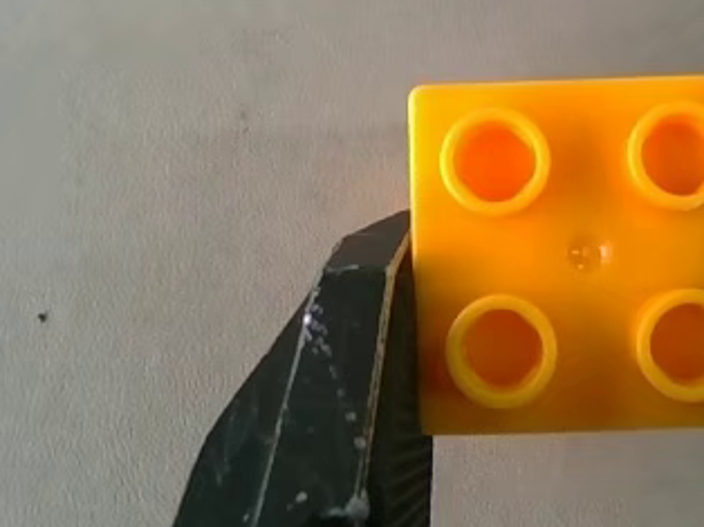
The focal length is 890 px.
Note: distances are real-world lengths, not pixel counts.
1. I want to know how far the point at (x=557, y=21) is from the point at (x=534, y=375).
about 2.1 inches
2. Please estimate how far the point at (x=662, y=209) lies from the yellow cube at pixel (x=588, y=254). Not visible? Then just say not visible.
about 0.3 inches
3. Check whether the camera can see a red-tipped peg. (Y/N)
N
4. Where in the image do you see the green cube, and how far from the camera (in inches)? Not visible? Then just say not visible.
not visible
